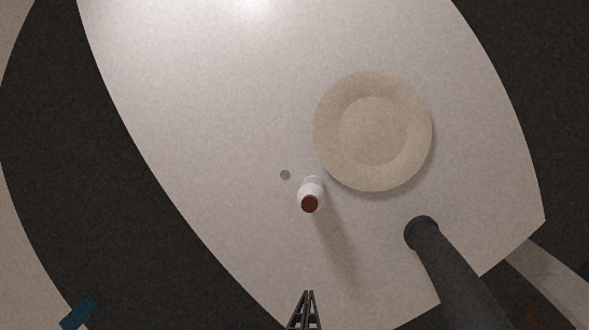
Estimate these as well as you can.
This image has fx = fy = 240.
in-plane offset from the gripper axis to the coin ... Left by 0.082 m, up by 0.011 m
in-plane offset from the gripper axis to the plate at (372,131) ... Right by 0.107 m, up by 0.106 m
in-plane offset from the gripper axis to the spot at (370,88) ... Right by 0.103 m, up by 0.199 m
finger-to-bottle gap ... 0.283 m
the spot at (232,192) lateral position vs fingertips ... Left by 0.212 m
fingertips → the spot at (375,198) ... 0.410 m
